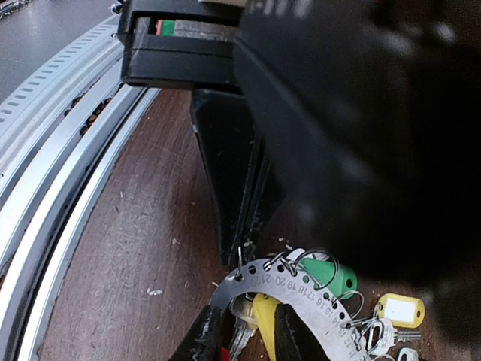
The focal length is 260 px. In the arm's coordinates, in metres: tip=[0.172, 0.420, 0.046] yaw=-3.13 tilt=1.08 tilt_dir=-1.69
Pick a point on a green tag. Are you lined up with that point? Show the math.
Green tag: pixel (321, 270)
Spot straight below the gripper: (233, 322)
Error right in the image: about 0.051 m
Error up in the image: about 0.029 m
Image right, in the arm's axes = (cos(yaw), sin(yaw)) = (cos(-3.13), sin(-3.13)) = (-1.000, -0.012)
Image up, in the arm's axes = (-sin(yaw), cos(yaw)) = (0.012, -1.000)
Move = error right * image right + error up * image up = 0.051 * (-1.000, -0.012) + 0.029 * (0.012, -1.000) = (-0.051, -0.030) m
Goal = tip + move = (0.172, 0.420) + (-0.051, -0.030) = (0.121, 0.390) m
Distance to move = sqrt((-0.051)^2 + (-0.030)^2) = 0.059 m
Lined up (within 0.02 m)? 0.059 >= 0.02, so no
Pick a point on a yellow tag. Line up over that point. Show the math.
Yellow tag: pixel (406, 311)
Spot straight below the gripper: (233, 322)
Error right in the image: about 0.121 m
Error up in the image: about -0.004 m
Image right, in the arm's axes = (cos(yaw), sin(yaw)) = (cos(-3.13), sin(-3.13)) = (-1.000, -0.012)
Image up, in the arm's axes = (-sin(yaw), cos(yaw)) = (0.012, -1.000)
Move = error right * image right + error up * image up = 0.121 * (-1.000, -0.012) + (-0.004) * (0.012, -1.000) = (-0.121, 0.003) m
Goal = tip + move = (0.172, 0.420) + (-0.121, 0.003) = (0.051, 0.423) m
Distance to move = sqrt((-0.121)^2 + 0.003^2) = 0.121 m
Lined up already (within 0.02 m)? 0.121 >= 0.02, so no
